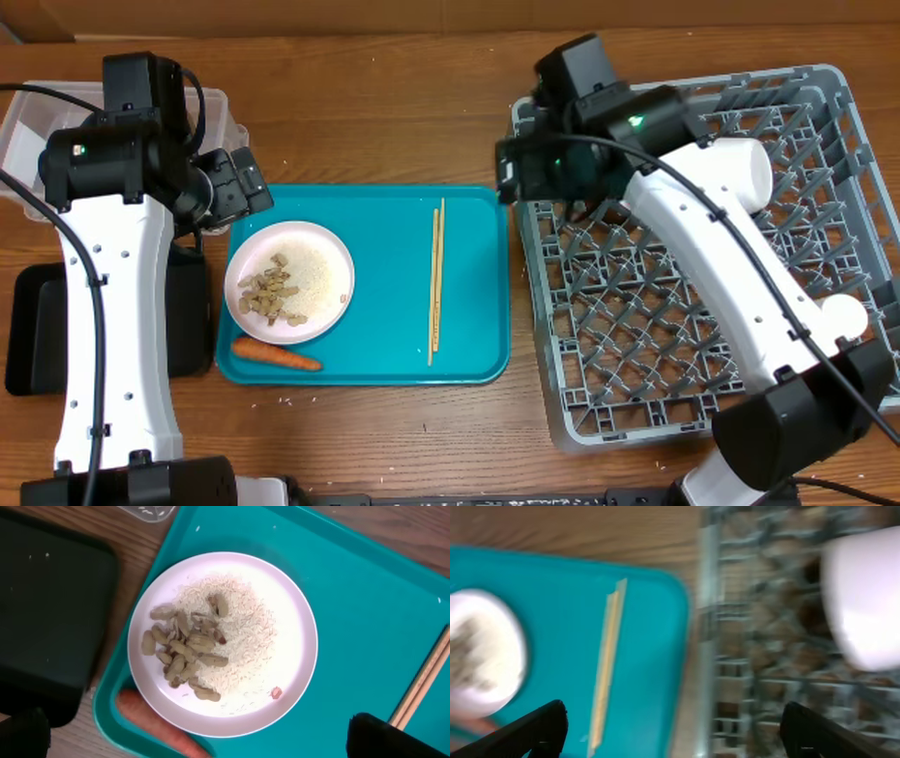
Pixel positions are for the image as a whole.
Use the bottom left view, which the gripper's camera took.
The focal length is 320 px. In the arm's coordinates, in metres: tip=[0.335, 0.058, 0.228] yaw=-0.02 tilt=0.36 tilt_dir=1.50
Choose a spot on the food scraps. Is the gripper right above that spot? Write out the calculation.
Food scraps: at (184, 652)
Where the gripper would land: (194, 626)
Offset right in the image ≈ -0.010 m
Offset up in the image ≈ -0.024 m
Image right, in the arm's axes = (cos(yaw), sin(yaw)) = (cos(-0.02), sin(-0.02)) = (1.000, -0.020)
Image up, in the arm's axes = (-sin(yaw), cos(yaw)) = (0.020, 1.000)
Move = offset right × image right + offset up × image up = -0.010 × (1.000, -0.020) + (-0.024) × (0.020, 1.000) = (-0.010, -0.024) m
Goal = tip + move = (0.335, 0.058) + (-0.010, -0.024) = (0.325, 0.034) m
Length of the move = √((-0.010)² + (-0.024)²) = 0.026 m
Lined up (within 0.02 m)? 0.026 ≥ 0.02, so no
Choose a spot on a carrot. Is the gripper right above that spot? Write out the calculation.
Carrot: at (165, 730)
Where the gripper would land: (194, 626)
Offset right in the image ≈ -0.029 m
Offset up in the image ≈ -0.106 m
Image right, in the arm's axes = (cos(yaw), sin(yaw)) = (cos(-0.02), sin(-0.02)) = (1.000, -0.020)
Image up, in the arm's axes = (-sin(yaw), cos(yaw)) = (0.020, 1.000)
Move = offset right × image right + offset up × image up = -0.029 × (1.000, -0.020) + (-0.106) × (0.020, 1.000) = (-0.031, -0.105) m
Goal = tip + move = (0.335, 0.058) + (-0.031, -0.105) = (0.304, -0.047) m
Length of the move = √((-0.031)² + (-0.105)²) = 0.109 m
Lined up (within 0.02 m)? 0.109 ≥ 0.02, so no
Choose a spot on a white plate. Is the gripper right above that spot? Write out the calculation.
White plate: at (295, 667)
Where the gripper would land: (194, 626)
Offset right in the image ≈ 0.104 m
Offset up in the image ≈ -0.042 m
Image right, in the arm's axes = (cos(yaw), sin(yaw)) = (cos(-0.02), sin(-0.02)) = (1.000, -0.020)
Image up, in the arm's axes = (-sin(yaw), cos(yaw)) = (0.020, 1.000)
Move = offset right × image right + offset up × image up = 0.104 × (1.000, -0.020) + (-0.042) × (0.020, 1.000) = (0.103, -0.044) m
Goal = tip + move = (0.335, 0.058) + (0.103, -0.044) = (0.438, 0.014) m
Length of the move = √(0.103² + (-0.044)²) = 0.112 m
Lined up (within 0.02 m)? 0.112 ≥ 0.02, so no
